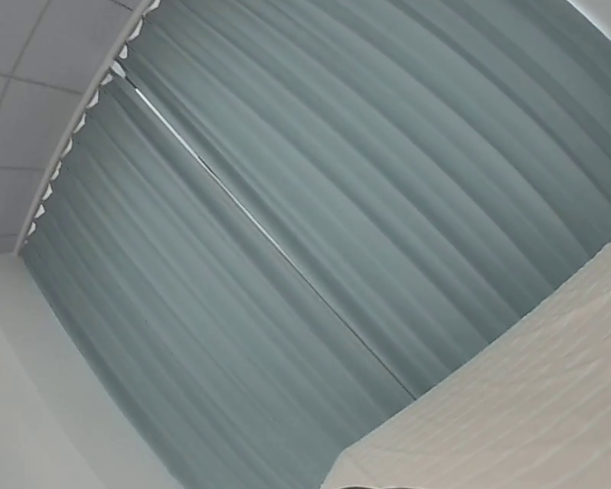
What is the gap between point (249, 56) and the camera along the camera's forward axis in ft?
6.248

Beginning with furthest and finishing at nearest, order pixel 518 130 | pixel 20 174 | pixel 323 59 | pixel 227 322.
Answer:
pixel 20 174 → pixel 227 322 → pixel 323 59 → pixel 518 130

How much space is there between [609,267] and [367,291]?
1.010 meters

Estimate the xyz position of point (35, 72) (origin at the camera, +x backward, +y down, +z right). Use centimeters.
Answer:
(-191.9, -100.4, -149.4)

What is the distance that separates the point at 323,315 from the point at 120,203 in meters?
1.403

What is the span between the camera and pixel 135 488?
2.023 meters

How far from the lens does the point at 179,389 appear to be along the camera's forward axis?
86.05 inches

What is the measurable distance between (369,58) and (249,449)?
2083 mm

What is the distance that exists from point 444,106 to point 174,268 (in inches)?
62.13

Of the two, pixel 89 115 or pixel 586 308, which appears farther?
pixel 89 115

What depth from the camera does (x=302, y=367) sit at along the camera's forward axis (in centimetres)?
187.7

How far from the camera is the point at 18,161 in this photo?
7.384 ft

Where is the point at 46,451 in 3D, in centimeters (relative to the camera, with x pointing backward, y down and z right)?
(-208.5, 128.9, -171.8)

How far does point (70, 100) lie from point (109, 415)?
2026mm

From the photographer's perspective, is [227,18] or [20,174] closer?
[227,18]

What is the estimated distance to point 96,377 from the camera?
8.056 feet

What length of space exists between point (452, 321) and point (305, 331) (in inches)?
27.20

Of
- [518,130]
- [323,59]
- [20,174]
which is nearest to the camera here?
[518,130]

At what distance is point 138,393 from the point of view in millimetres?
2322

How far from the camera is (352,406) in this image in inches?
70.40

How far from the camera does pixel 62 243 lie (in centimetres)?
252.1

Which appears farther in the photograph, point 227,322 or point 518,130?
point 227,322

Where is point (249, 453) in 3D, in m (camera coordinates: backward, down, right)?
(-2.029, 1.168, -0.323)
